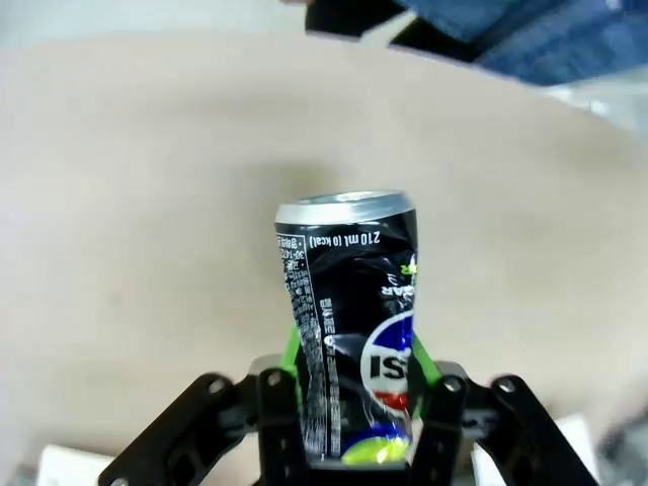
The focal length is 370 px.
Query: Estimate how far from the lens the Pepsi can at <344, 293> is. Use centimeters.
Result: approximately 11.4 centimeters
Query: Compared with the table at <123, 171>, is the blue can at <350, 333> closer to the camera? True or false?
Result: true
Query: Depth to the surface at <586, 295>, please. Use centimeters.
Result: approximately 26.2 centimeters
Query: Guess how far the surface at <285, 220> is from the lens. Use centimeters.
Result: approximately 11.3 centimeters
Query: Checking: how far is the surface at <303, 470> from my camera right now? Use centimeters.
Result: approximately 7.7 centimeters
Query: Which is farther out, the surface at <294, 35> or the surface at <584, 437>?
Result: the surface at <584, 437>
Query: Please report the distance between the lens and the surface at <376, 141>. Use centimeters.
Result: approximately 20.8 centimeters
